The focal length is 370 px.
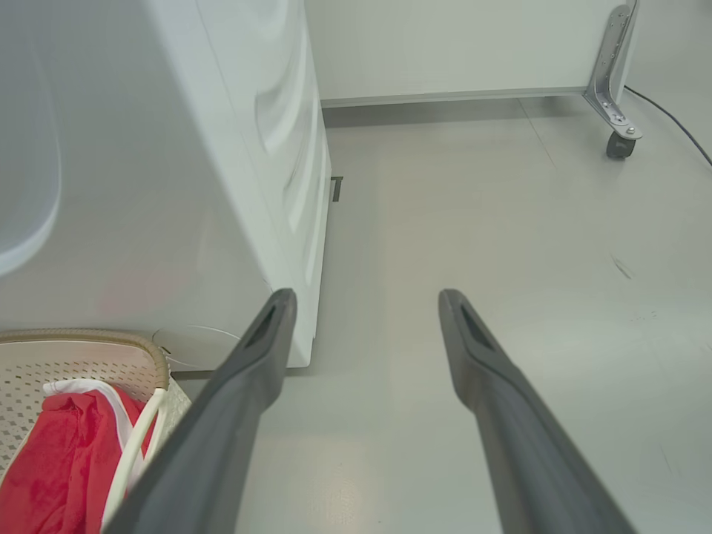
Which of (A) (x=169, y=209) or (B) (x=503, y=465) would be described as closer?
(B) (x=503, y=465)

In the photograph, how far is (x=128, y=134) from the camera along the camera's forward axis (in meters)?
0.224

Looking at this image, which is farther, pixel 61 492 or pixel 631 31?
pixel 631 31

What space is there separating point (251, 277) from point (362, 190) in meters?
0.474

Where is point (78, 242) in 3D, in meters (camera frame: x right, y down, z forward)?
(-0.220, -0.020, 0.283)

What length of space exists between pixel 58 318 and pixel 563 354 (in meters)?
0.584

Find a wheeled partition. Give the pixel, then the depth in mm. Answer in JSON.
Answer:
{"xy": [456, 44], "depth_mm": 751}

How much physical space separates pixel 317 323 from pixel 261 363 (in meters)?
0.460

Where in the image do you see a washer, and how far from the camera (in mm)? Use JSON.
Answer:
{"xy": [100, 186], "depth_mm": 249}

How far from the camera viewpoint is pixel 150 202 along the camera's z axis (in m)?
0.260

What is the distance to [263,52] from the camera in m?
0.344

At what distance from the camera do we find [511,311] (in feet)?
1.696

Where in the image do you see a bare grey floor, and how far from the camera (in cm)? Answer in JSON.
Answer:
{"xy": [545, 260], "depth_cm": 57.8}

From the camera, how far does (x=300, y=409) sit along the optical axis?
0.441 m

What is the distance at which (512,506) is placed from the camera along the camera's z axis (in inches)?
2.32

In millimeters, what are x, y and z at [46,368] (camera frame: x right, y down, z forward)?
(-350, 113, 387)

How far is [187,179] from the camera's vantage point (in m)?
0.248

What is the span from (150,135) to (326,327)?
35.4 centimetres

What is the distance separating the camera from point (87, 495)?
12.80 inches
